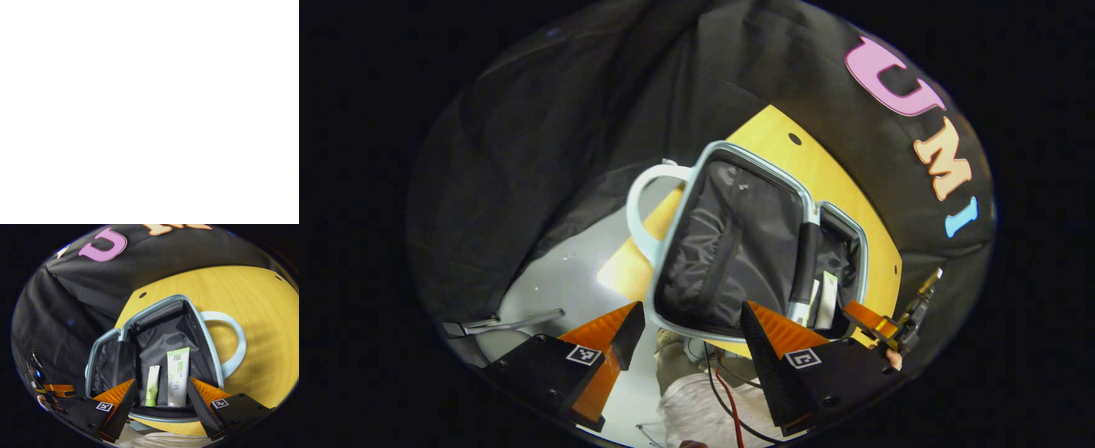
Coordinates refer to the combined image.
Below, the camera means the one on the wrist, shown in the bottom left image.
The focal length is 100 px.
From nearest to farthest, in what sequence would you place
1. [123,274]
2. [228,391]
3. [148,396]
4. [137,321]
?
[228,391] < [148,396] < [137,321] < [123,274]

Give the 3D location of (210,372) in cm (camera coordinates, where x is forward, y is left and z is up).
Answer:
(13.9, -10.3, -7.2)

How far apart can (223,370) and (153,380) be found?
165 millimetres

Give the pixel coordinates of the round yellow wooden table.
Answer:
[256, 302]

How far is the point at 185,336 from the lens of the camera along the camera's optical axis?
9.09 inches

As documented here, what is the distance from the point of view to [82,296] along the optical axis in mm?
629

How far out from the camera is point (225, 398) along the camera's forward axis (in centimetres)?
5.6

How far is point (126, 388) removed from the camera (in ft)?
0.382

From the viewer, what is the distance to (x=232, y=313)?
211 millimetres

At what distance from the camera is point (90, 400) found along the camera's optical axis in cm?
6.6

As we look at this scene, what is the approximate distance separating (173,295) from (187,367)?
217 millimetres

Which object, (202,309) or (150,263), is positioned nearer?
(202,309)

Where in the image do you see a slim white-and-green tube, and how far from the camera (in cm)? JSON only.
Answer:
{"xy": [151, 386], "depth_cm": 21.8}

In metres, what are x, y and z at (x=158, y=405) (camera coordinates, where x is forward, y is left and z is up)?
(0.192, -0.016, -0.194)

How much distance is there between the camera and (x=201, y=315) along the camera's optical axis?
0.206 m

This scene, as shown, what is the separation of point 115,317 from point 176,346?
799mm

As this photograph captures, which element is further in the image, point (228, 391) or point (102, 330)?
point (102, 330)

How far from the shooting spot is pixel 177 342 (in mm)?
241

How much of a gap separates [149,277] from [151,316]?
0.385 meters
